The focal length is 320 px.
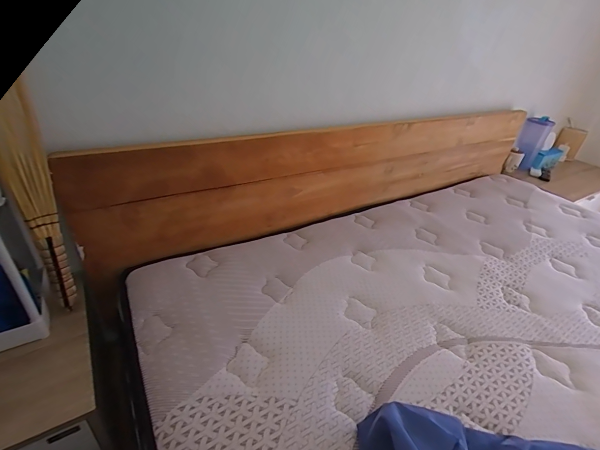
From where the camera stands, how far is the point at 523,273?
891mm

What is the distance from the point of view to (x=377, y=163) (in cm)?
106.8

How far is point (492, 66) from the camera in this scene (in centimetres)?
124.1

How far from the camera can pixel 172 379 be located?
556 mm

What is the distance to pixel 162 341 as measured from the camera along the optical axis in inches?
24.35

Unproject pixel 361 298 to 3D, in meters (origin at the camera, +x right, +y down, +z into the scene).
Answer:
(0.150, 0.179, 0.764)

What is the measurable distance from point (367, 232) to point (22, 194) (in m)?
0.849

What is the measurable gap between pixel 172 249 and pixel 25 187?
1.108 feet

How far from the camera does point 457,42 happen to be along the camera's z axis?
1.104 meters

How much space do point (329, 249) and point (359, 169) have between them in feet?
1.016

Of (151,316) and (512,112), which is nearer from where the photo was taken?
(151,316)

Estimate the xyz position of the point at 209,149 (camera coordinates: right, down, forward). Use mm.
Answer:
(-216, -181, 749)

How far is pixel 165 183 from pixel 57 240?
0.242 meters

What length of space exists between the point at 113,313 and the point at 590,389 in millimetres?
1101

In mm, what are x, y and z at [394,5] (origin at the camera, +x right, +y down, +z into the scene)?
(283, -659, 946)

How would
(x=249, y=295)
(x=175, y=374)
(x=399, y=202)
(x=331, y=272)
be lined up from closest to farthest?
(x=175, y=374)
(x=249, y=295)
(x=331, y=272)
(x=399, y=202)

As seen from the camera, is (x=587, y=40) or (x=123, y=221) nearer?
(x=123, y=221)

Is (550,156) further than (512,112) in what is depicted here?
Yes

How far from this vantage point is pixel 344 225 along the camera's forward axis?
1.021 metres

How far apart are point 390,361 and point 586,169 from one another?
1.787 meters

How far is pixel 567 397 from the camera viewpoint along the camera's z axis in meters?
0.606

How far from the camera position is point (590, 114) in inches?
65.84

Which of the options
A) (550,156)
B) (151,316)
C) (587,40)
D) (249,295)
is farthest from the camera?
(550,156)
